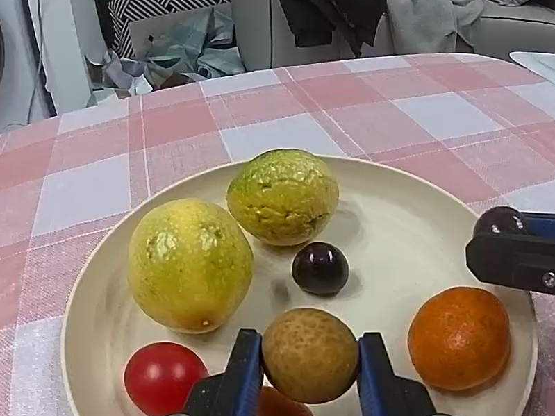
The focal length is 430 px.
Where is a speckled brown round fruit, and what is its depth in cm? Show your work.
Location: (311, 353)
Edge pixels: (262, 356), (358, 356)
Size in the image = 358 − 262 = 96 px
Actual size ≈ 2.5 cm
Distance from the camera = focal length × actual size / size in the image = 430 × 2.5 / 96 = 11.2 cm
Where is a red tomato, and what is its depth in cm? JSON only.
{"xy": [160, 375], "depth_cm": 13.3}
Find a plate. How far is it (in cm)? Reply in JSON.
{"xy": [403, 234], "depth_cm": 22.0}
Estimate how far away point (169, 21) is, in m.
1.480
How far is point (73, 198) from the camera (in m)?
0.261
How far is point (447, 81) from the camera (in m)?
0.399
